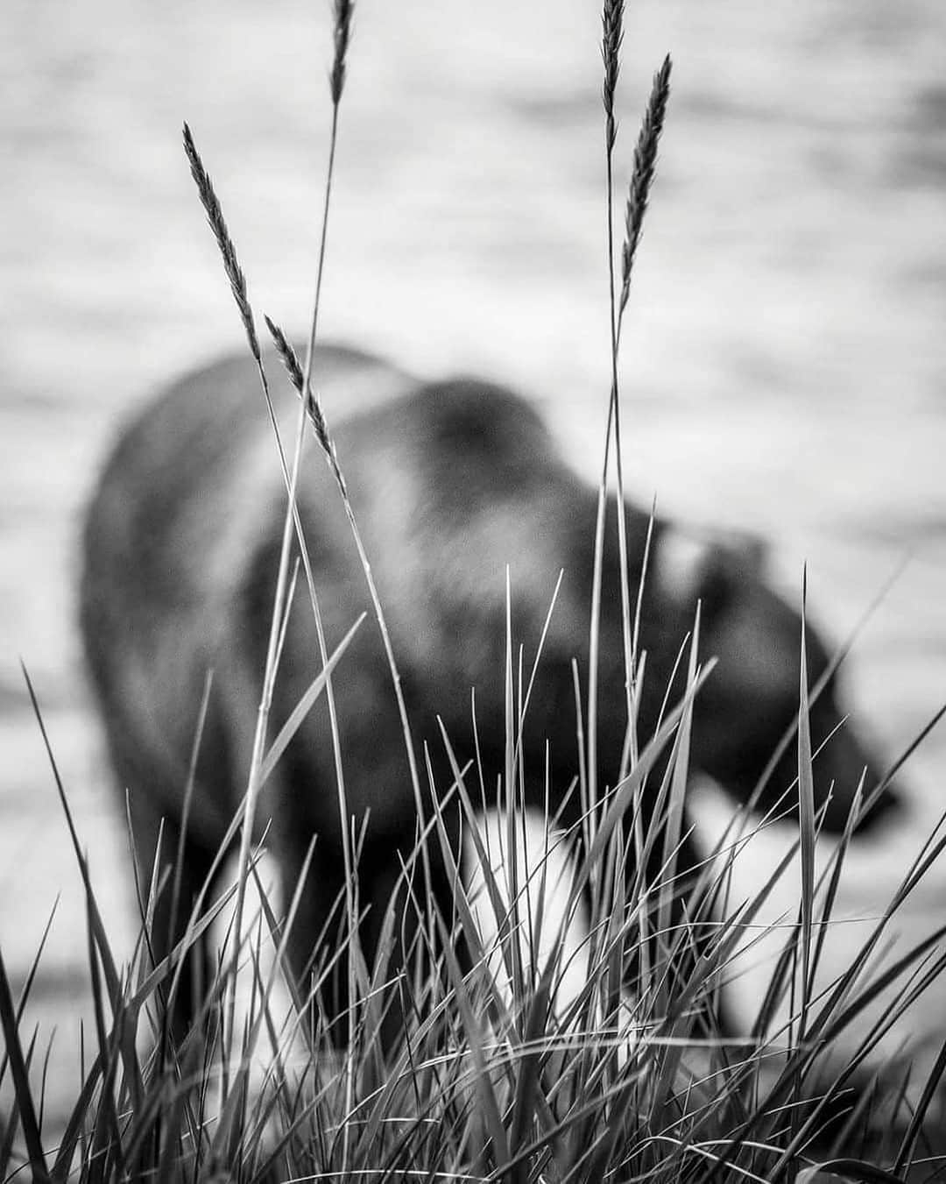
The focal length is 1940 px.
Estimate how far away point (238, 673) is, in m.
3.710
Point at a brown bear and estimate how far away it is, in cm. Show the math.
Position in the image: (441, 626)
Edge pixels: (87, 584), (832, 678)
Apparent span = √((832 - 87)² + (678 - 584)²) = 751 px
Actual span ≈ 145.0 cm
Distance from the camera = focal length × actual span / apparent span = 1940 × 145.0 / 751 = 374.6 cm
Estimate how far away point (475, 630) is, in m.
3.584
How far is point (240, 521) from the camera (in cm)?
386.7
